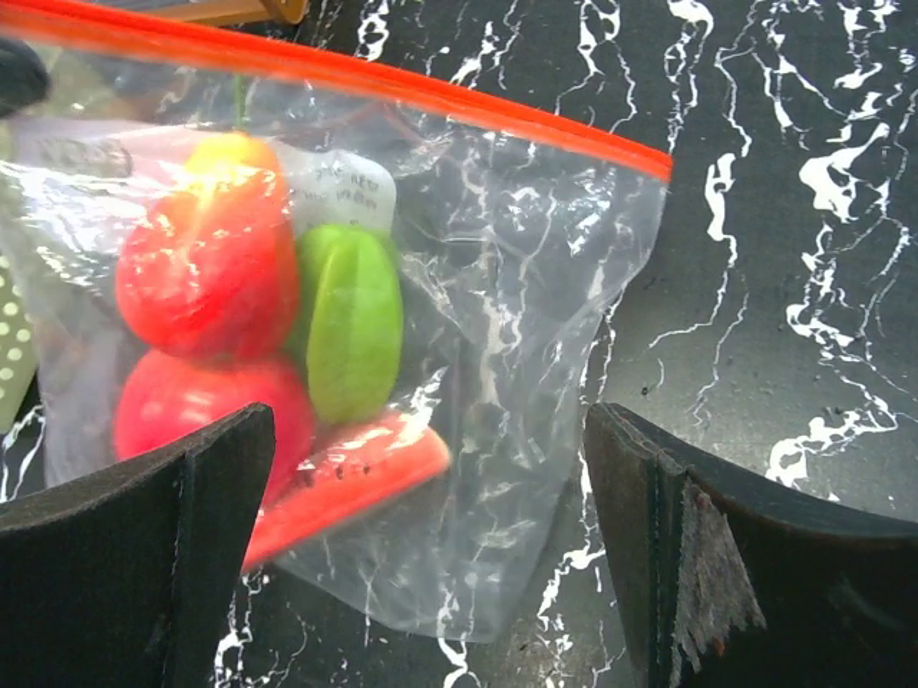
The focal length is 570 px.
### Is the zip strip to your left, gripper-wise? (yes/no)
yes

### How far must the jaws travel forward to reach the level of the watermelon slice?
roughly 44 millimeters

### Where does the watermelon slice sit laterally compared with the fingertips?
left by 29 millimeters

